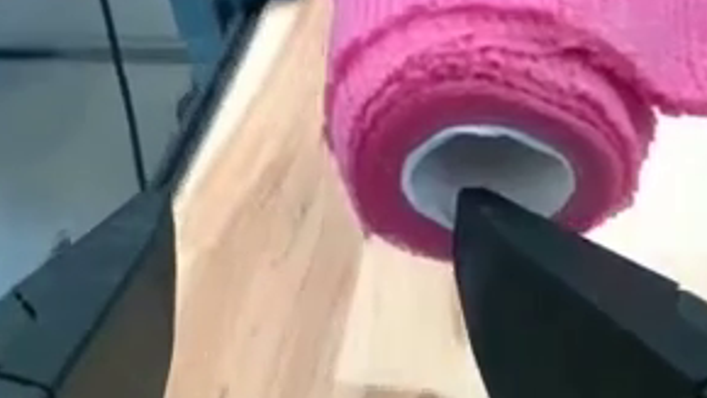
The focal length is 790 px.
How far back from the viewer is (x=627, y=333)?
0.240 ft

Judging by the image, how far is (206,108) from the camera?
1.438 ft

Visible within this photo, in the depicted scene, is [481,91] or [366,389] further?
[366,389]

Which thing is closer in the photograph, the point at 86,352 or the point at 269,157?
the point at 86,352

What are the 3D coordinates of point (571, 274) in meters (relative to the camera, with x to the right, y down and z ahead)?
(0.021, 0.007, 0.084)

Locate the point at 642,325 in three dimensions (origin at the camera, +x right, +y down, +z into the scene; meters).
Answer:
(0.025, 0.011, 0.074)

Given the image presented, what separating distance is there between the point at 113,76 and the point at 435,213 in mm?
1895

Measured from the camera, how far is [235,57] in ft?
1.548

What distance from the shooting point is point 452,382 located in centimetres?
29.8

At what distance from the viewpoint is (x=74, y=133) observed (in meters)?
1.750

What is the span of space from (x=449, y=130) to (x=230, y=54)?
0.384 meters

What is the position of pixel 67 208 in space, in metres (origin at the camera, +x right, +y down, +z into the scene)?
(-0.588, 0.021, 1.571)

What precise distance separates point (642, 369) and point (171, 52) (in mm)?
1937

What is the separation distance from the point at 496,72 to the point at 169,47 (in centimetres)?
192.1

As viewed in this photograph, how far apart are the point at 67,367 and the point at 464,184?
68 millimetres

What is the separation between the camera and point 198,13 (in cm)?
151.8

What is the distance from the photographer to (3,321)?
0.219ft

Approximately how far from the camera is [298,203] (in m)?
0.373

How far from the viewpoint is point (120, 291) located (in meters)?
0.074

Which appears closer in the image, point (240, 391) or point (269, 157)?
point (240, 391)

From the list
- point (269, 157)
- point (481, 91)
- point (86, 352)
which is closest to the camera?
point (86, 352)

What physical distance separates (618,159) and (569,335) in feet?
0.119

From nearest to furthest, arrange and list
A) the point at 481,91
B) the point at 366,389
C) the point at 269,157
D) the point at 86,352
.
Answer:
1. the point at 86,352
2. the point at 481,91
3. the point at 366,389
4. the point at 269,157
